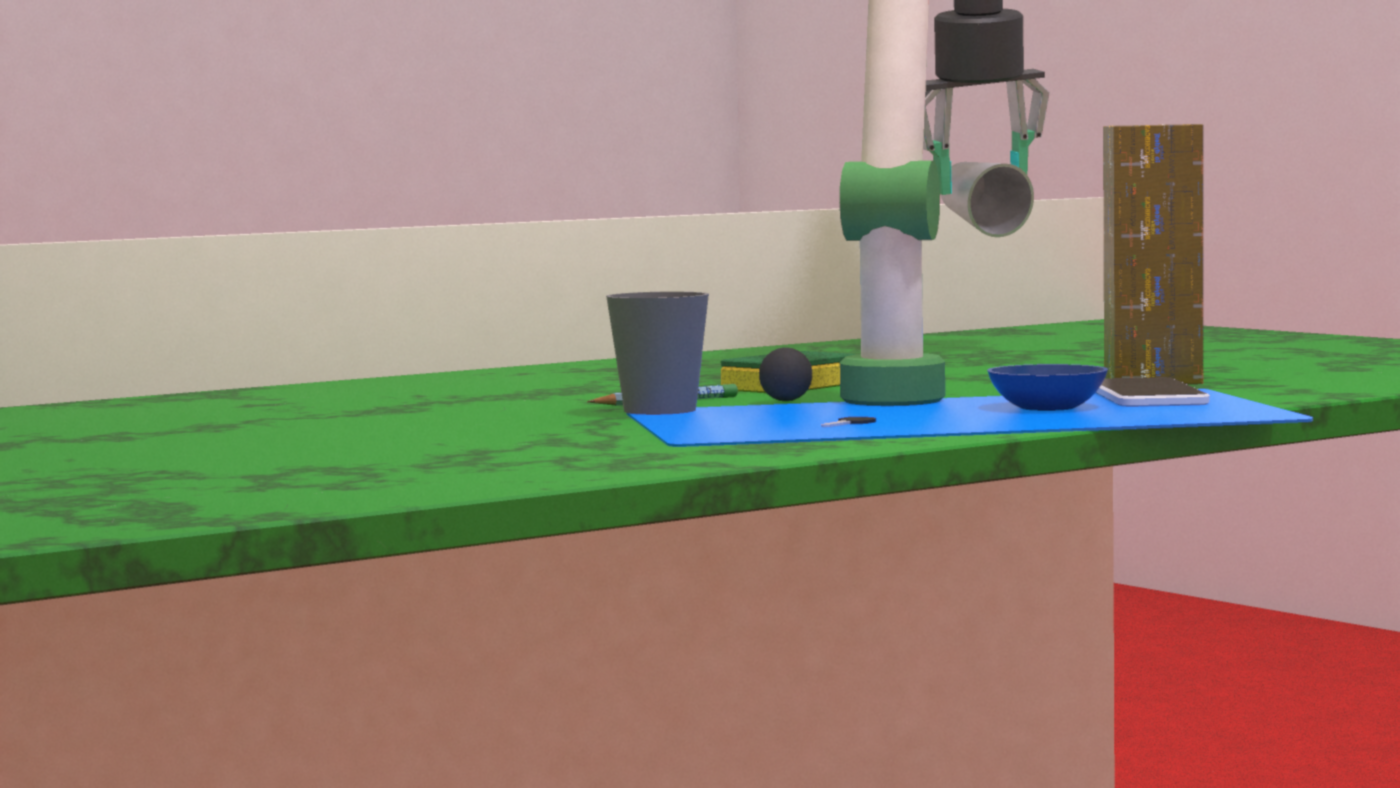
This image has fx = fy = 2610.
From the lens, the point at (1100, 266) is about 288 centimeters away.
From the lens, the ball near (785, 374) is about 204 centimeters away.
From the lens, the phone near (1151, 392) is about 200 centimeters away.
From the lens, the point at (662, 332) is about 197 centimeters away.
